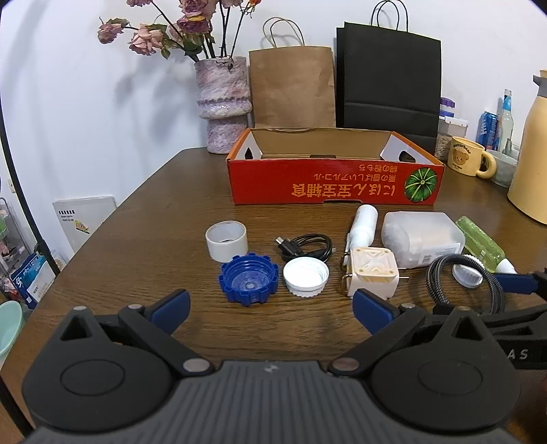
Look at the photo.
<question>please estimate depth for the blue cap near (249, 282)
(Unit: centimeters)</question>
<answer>Approx. 22.4 cm</answer>
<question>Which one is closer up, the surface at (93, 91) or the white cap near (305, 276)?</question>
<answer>The white cap near (305, 276)</answer>
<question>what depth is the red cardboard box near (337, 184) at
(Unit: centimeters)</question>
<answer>Approx. 34.6 cm</answer>
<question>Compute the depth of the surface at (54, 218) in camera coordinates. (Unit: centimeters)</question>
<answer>Approx. 89.4 cm</answer>
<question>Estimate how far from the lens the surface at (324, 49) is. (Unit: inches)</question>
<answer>Approx. 19.4 in</answer>
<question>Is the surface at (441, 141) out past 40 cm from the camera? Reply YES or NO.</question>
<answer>YES</answer>
